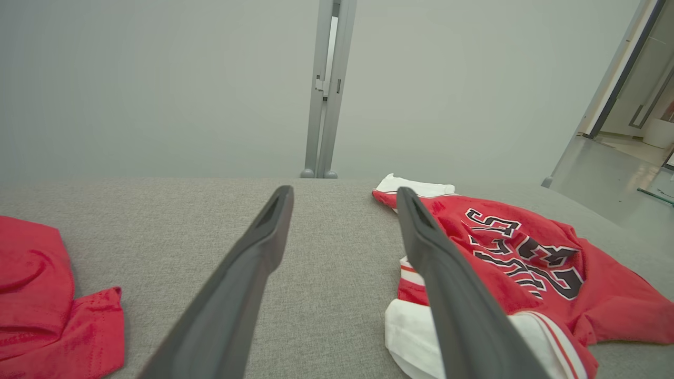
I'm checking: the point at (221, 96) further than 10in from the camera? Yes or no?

yes

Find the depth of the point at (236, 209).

33.5cm

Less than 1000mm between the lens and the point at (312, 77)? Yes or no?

yes

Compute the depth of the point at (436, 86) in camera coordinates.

73.4cm

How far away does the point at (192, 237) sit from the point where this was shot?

27.7cm

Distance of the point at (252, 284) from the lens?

6.8cm

